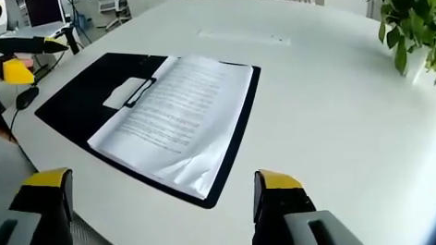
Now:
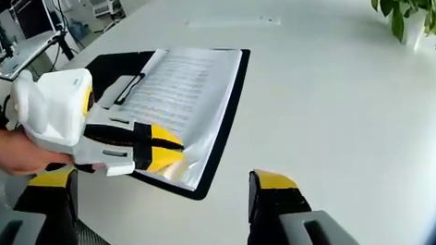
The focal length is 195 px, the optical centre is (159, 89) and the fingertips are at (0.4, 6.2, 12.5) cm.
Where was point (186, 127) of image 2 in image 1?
[197, 135]
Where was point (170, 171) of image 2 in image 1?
[180, 178]
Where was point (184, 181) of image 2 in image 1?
[194, 189]
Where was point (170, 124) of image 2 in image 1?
[181, 130]
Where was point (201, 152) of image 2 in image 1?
[213, 162]
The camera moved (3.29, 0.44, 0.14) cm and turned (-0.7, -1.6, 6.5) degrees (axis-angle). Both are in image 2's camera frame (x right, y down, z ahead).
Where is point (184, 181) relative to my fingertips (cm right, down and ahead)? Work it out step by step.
Match in image 1: (194, 189)
Lens distortion: too large to triangulate
Depth: about 20.5 cm
Right of the camera: about 2.9 cm
Down from the camera: about 10.6 cm
From the fingertips = (right, down, depth) - fingertips = (2.9, 10.6, 20.5) - (0.4, 6.2, 12.5) = (2.5, 4.4, 8.0) cm
Is that point where the fingertips would close? no
